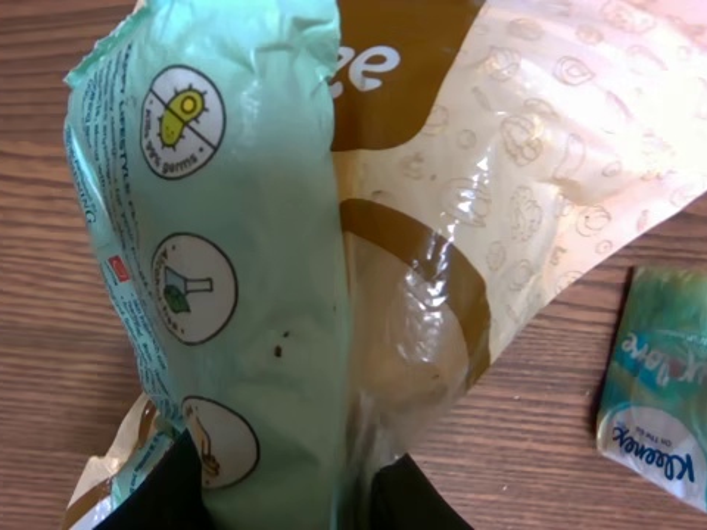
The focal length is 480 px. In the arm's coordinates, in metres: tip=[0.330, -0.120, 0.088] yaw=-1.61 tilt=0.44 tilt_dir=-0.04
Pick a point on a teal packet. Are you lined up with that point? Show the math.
Teal packet: at (676, 421)
Spot straight below the gripper: (282, 435)
Gap right in the picture ≈ 0.130 m
Gap up in the picture ≈ -0.017 m (as if seen from straight overhead; perspective puts the point's pixel above the landing spot)
Picture right, in the arm's axes = (cos(yaw), sin(yaw)) = (cos(-1.61), sin(-1.61)) = (-0.039, -0.999)
Picture up, in the arm's axes = (-sin(yaw), cos(yaw)) = (0.999, -0.039)
Move = gap right × picture right + gap up × picture up = 0.130 × (-0.039, -0.999) + (-0.017) × (0.999, -0.039) = (-0.022, -0.129) m
Goal = tip + move = (0.330, -0.120) + (-0.022, -0.129) = (0.308, -0.249) m
Length of the move = √((-0.022)² + (-0.129)²) = 0.131 m
Lined up (within 0.02 m)? 0.131 ≥ 0.02, so no
